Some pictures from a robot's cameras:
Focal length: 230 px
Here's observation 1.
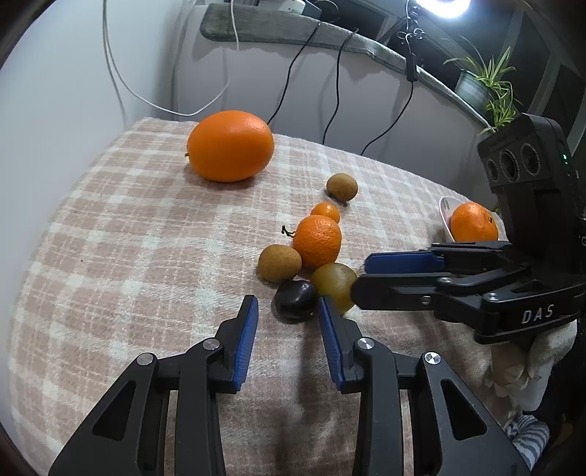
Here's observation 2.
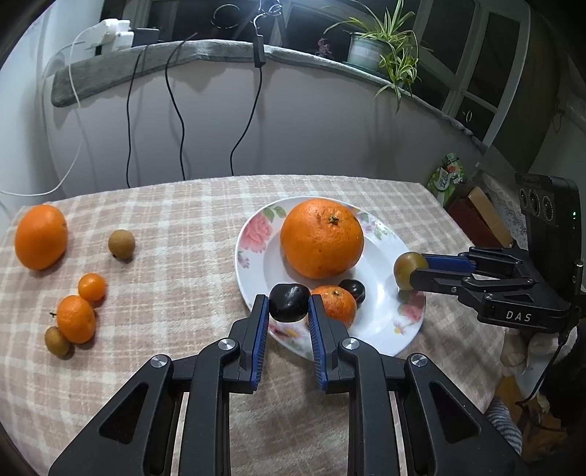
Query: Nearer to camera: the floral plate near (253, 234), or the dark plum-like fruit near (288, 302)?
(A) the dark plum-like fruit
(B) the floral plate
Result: (A) the dark plum-like fruit
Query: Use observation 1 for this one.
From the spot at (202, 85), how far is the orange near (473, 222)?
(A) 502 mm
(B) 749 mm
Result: (A) 502 mm
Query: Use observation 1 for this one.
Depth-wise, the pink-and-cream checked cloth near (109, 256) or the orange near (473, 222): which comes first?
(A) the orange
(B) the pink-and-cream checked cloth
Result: (B) the pink-and-cream checked cloth
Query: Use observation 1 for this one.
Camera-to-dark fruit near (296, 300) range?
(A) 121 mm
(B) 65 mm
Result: (A) 121 mm
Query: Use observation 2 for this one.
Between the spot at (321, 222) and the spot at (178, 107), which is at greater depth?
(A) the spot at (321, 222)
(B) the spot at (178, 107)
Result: (B) the spot at (178, 107)
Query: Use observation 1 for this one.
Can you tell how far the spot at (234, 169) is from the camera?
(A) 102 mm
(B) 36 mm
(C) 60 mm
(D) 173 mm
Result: (D) 173 mm
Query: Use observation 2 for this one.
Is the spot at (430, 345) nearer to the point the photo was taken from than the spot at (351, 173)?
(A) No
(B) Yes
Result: (B) Yes
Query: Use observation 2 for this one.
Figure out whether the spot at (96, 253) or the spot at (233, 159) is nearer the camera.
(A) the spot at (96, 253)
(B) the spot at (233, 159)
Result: (A) the spot at (96, 253)
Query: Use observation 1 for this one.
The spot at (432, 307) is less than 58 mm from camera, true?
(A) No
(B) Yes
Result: (A) No
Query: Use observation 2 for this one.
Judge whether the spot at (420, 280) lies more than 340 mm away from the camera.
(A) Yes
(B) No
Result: (B) No
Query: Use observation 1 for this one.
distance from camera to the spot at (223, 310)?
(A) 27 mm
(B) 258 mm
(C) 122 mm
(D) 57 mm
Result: (C) 122 mm
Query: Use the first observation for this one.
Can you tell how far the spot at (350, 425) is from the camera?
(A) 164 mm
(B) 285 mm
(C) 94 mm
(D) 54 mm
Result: (C) 94 mm
